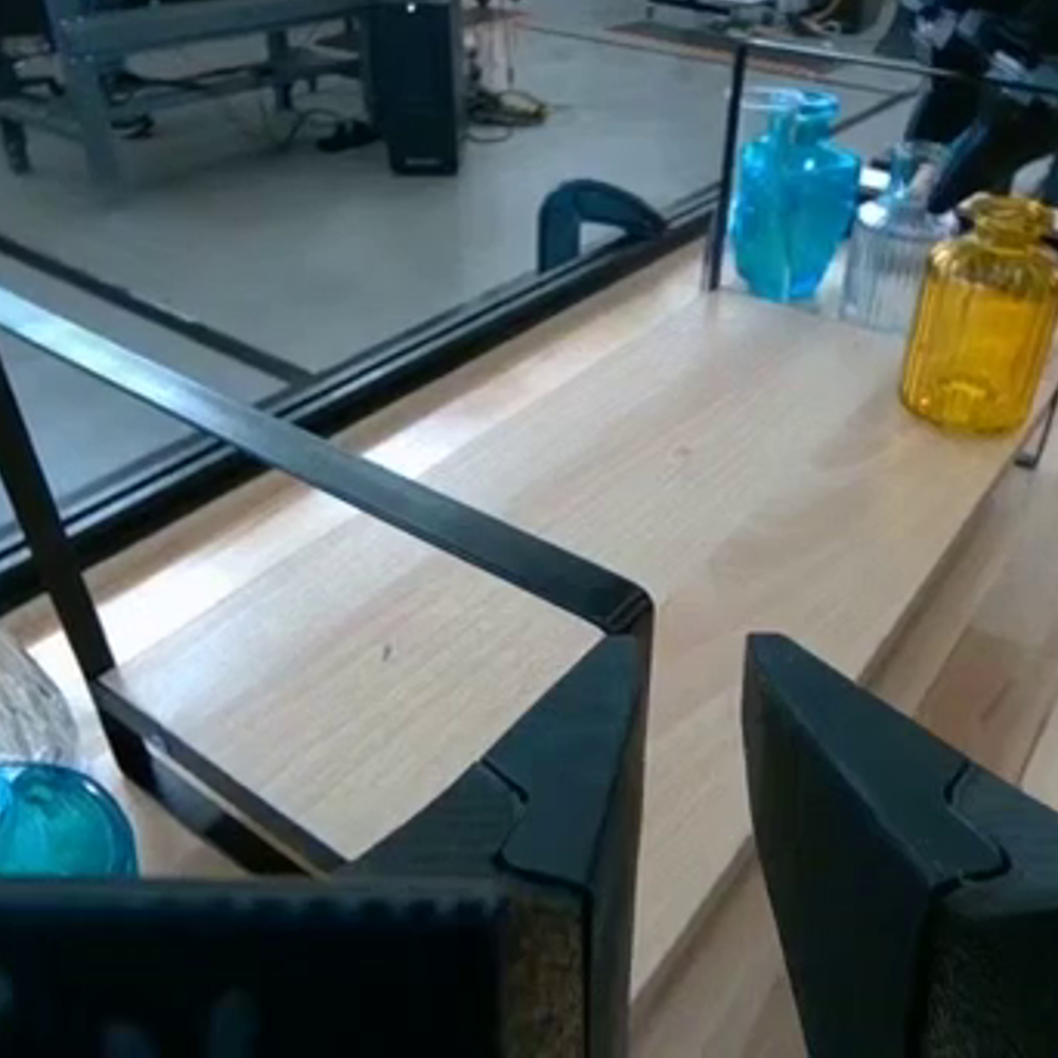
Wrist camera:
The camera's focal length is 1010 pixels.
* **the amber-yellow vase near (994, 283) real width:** 6cm
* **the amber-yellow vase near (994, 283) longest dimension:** 10cm
